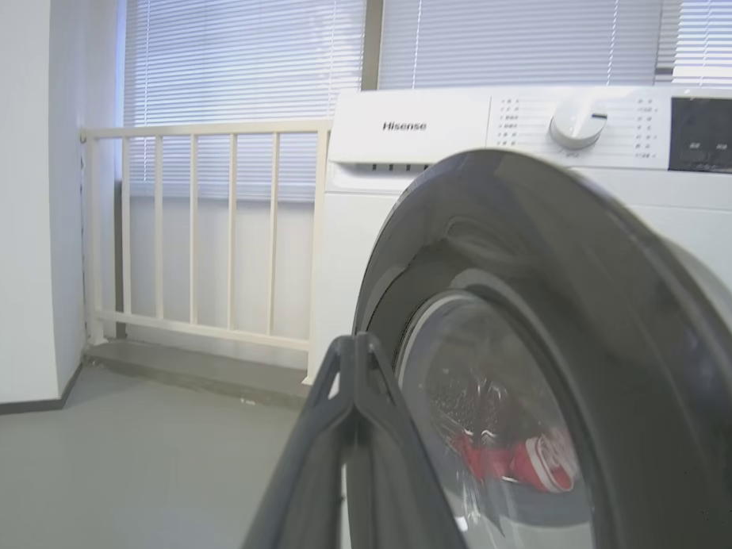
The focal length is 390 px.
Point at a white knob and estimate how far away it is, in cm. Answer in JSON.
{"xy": [579, 117], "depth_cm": 40.5}
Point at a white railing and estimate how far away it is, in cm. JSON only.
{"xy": [287, 342], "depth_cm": 134.6}
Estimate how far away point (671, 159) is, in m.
0.39
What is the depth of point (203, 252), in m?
1.39
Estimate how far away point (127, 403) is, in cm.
129.7
